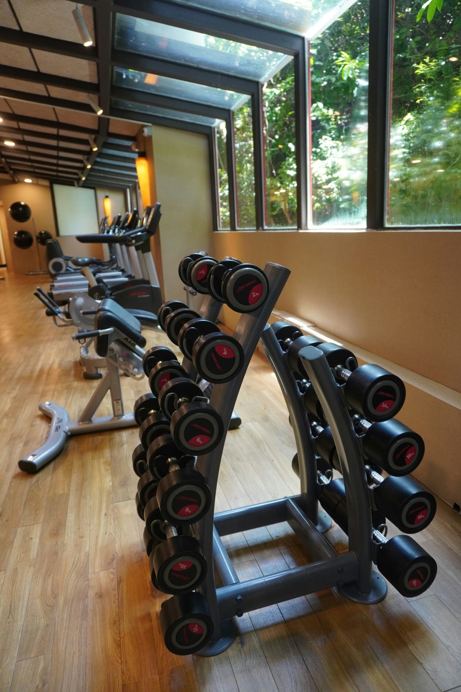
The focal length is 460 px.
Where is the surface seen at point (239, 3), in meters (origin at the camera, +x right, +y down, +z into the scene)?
(0.06, -2.14, 2.87)

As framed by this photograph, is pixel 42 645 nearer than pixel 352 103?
Yes

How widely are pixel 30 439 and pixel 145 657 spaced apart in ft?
5.55

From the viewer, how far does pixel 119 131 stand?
664cm

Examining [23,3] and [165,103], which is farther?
[165,103]

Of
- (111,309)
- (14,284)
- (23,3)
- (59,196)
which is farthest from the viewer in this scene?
(59,196)

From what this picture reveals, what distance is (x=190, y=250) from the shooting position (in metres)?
5.80

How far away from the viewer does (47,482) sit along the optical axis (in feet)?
7.23

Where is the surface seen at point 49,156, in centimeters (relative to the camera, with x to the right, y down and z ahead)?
(-384, -401, 972)

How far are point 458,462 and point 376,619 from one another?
697mm

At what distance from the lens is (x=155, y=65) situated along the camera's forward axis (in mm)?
3920

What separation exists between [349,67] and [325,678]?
289cm

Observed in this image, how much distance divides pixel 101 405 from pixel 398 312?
1.98m

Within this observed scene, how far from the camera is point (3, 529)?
6.14ft

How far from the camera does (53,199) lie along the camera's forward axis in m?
13.3

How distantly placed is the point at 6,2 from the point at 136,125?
10.6 ft

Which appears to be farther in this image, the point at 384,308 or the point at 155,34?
the point at 155,34

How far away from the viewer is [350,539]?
1422 mm

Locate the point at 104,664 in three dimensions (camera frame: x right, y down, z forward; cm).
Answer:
(-35, 88, 126)

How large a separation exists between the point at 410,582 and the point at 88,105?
608cm

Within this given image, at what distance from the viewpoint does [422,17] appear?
2.01 m

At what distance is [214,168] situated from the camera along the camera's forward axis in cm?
570

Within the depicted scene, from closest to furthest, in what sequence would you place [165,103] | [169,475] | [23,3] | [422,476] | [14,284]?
[169,475] < [422,476] < [23,3] < [165,103] < [14,284]
